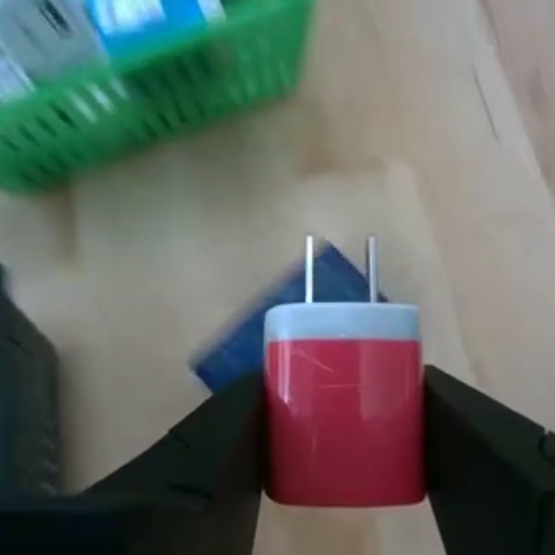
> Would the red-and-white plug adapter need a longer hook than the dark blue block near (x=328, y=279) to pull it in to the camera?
No
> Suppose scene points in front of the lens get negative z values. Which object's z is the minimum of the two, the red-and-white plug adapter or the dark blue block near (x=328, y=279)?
The dark blue block
